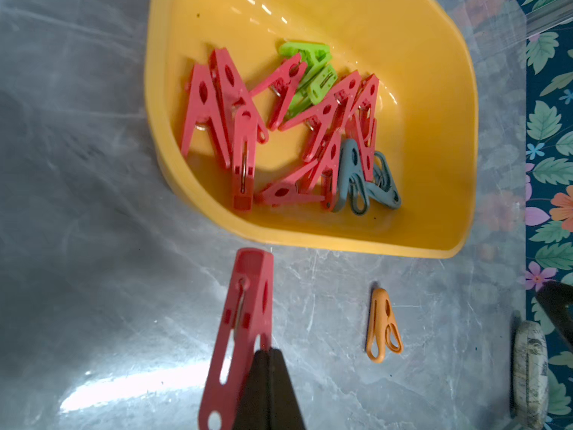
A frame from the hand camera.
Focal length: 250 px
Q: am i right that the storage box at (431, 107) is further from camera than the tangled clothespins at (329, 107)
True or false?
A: true
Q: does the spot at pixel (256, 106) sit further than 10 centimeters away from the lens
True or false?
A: true
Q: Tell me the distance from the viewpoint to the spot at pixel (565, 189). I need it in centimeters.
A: 53.4 centimeters
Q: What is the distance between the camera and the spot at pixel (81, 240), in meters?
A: 0.116 meters
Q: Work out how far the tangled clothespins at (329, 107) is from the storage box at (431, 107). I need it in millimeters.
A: 110 millimeters
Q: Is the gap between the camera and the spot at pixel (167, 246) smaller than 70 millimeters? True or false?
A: false
